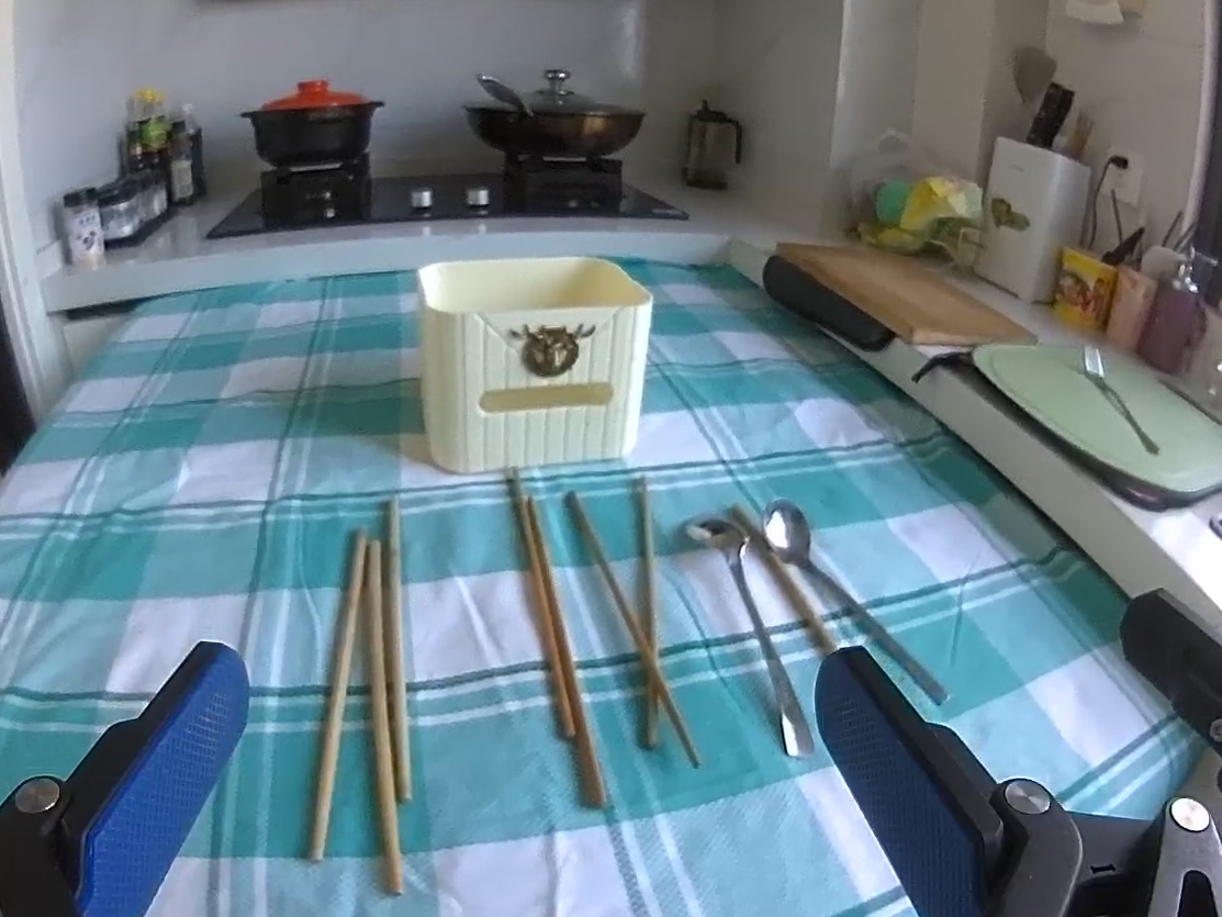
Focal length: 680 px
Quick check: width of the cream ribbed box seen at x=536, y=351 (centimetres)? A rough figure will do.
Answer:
16 centimetres
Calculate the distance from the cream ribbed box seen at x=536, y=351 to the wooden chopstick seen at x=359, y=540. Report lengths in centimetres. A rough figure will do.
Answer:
17 centimetres
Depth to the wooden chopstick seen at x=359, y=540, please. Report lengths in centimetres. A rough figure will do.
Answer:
42 centimetres
